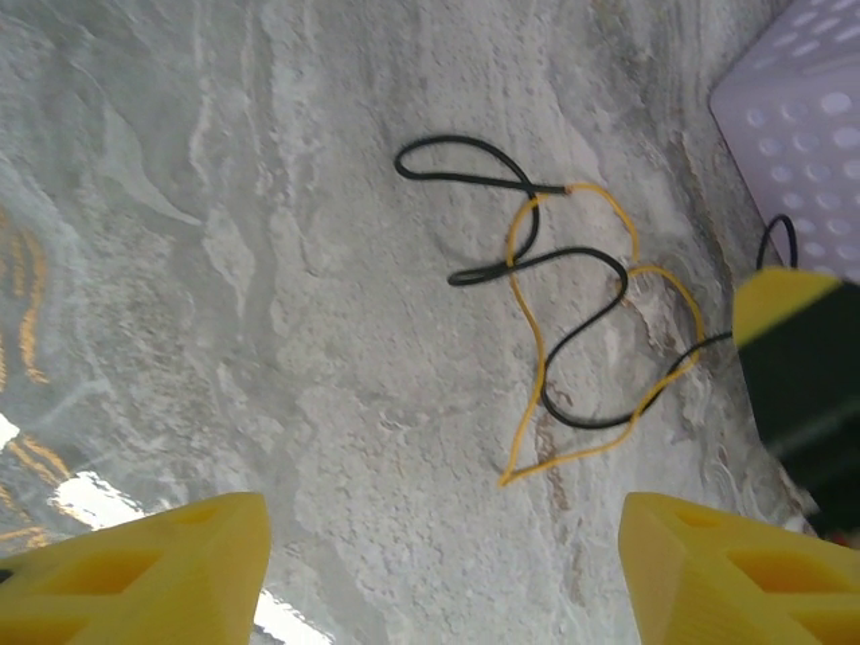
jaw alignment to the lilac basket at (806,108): 13.6 centimetres to the right / 6.0 centimetres up.
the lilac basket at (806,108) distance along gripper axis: 14.5 centimetres.
